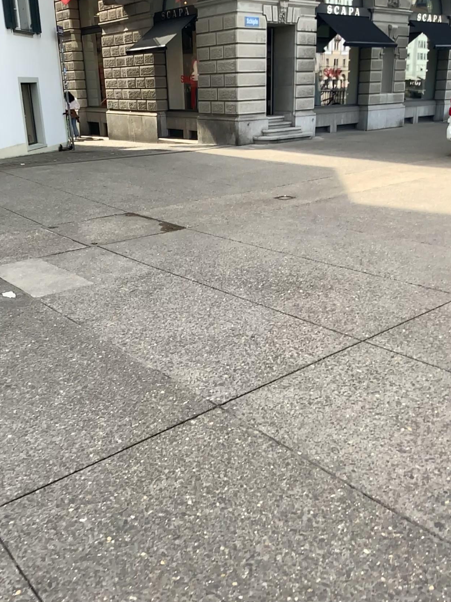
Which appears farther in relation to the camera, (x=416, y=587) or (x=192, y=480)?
(x=192, y=480)

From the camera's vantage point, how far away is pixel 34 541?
6.50 ft

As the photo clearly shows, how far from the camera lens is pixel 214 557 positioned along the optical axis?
74.3 inches

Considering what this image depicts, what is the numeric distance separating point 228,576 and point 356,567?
1.31 feet

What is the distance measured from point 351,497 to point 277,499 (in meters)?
0.27

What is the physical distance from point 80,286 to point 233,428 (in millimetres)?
2361

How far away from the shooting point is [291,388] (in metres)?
2.90

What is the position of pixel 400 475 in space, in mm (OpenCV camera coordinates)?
(666, 664, 2223)

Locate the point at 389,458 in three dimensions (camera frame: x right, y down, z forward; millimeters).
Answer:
(653, 629, 2322)

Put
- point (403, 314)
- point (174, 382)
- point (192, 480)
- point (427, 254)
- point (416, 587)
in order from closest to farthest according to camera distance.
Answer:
1. point (416, 587)
2. point (192, 480)
3. point (174, 382)
4. point (403, 314)
5. point (427, 254)

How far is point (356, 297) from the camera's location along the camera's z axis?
4.02 m

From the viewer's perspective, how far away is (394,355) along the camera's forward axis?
3178mm

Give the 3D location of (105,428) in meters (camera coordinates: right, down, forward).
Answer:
(-0.54, 0.58, 2.62)

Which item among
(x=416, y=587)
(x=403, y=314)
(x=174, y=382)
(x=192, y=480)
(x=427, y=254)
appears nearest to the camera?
(x=416, y=587)

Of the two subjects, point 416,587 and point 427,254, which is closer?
point 416,587

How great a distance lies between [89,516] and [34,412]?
0.84m

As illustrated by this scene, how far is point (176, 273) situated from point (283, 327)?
4.68ft

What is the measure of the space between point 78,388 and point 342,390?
1.34 meters

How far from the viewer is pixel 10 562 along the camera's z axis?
74.7 inches

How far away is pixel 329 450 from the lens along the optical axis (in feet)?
7.86

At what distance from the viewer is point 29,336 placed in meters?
3.65

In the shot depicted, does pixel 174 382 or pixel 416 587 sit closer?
pixel 416 587

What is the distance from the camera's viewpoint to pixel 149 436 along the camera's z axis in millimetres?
2548
